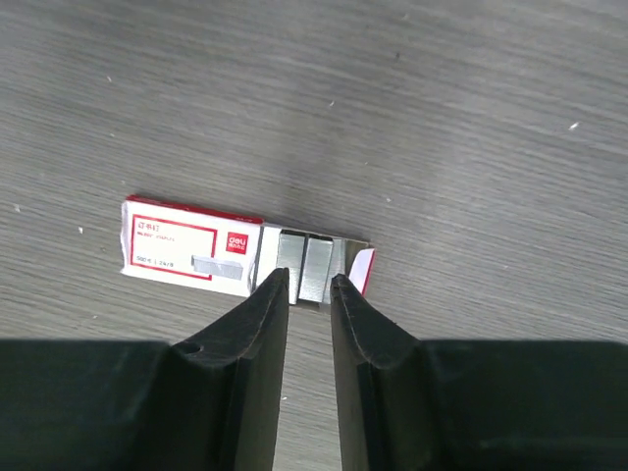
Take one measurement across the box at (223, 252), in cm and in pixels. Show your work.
Real size ≈ 12.4 cm
Edges: (121, 233), (368, 280)
Size in the image = √((368 - 121)² + (280 - 233)²) = 251 px
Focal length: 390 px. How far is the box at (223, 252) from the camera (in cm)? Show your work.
Distance from the camera = focal length × real size / size in the image = 390 × 12.4 / 251 = 19.3 cm
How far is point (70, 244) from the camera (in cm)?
20.2
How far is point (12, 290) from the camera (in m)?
0.211
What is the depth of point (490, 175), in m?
0.185
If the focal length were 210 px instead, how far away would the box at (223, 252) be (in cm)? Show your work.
Distance from the camera = focal length × real size / size in the image = 210 × 12.4 / 251 = 10.4 cm
